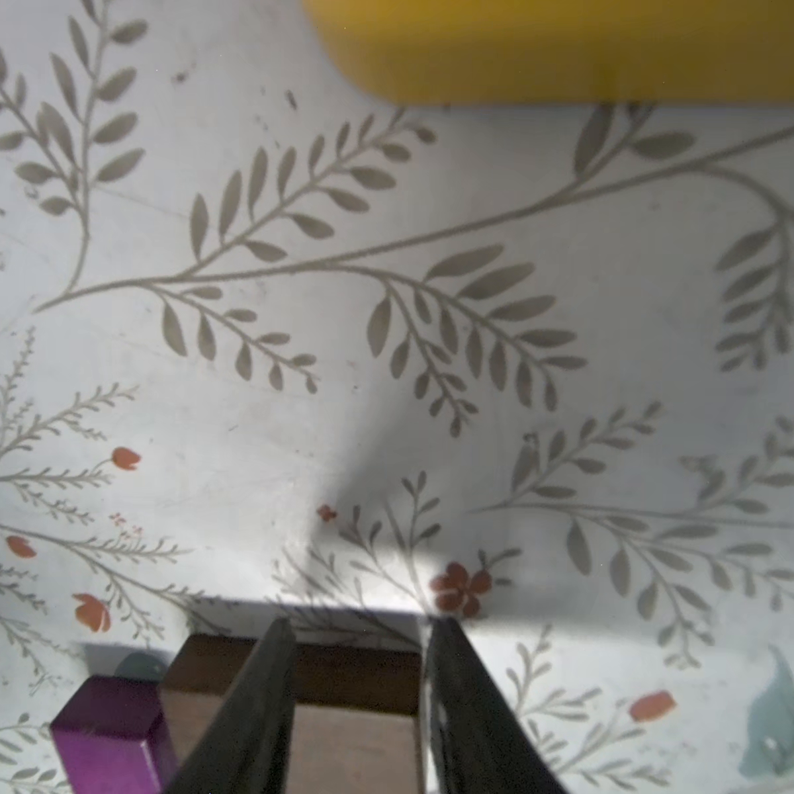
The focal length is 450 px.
- By how much, and which way, is the purple block seen at x=111, y=737 off to the side of the gripper?
- 6 cm to the left
- how far r the fingers from the brown block seen at x=354, y=740
- 2 cm
- In the wrist cam view, is the purple block seen at x=111, y=737 up or down from where the gripper points, and by how much?
- 3 cm down
